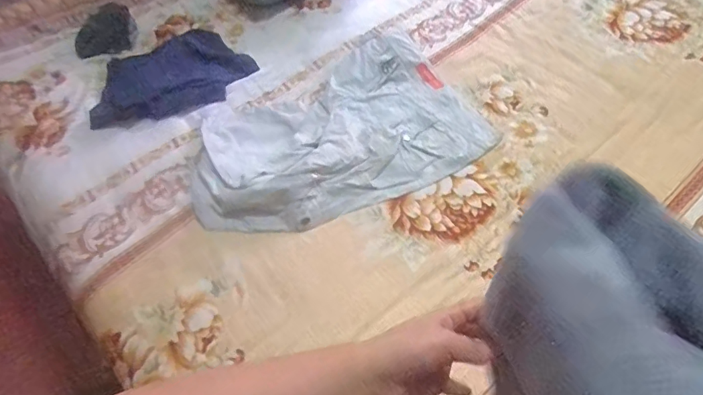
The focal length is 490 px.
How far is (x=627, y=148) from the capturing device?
75.0 cm

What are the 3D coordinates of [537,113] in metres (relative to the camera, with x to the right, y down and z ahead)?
(0.313, -0.141, 0.821)

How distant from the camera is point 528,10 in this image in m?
1.02

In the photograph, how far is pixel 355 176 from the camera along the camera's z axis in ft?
2.40

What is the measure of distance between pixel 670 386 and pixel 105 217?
0.72m

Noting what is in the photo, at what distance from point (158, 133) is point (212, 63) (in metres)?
0.17

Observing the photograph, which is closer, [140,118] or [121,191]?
[121,191]

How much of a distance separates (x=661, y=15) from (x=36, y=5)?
128.6 centimetres

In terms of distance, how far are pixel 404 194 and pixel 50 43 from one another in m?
0.81

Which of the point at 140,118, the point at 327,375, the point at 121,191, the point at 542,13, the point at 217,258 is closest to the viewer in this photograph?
the point at 327,375

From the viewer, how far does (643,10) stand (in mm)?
974

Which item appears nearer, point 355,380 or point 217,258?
point 355,380

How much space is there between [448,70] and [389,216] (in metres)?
0.35

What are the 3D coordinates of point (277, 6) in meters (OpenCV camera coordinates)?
(-0.162, -0.417, 1.066)

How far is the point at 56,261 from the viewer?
0.70 m

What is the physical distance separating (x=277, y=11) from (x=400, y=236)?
2.112 feet

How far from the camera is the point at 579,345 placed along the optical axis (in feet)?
0.88

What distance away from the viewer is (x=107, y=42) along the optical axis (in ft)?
3.55

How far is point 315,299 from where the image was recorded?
608 millimetres

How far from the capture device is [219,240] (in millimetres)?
684

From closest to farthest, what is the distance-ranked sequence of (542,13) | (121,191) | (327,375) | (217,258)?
(327,375) → (217,258) → (121,191) → (542,13)

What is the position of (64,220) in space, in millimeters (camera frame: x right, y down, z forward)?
(-423, 34, 719)

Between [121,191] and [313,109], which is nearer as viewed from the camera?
[121,191]
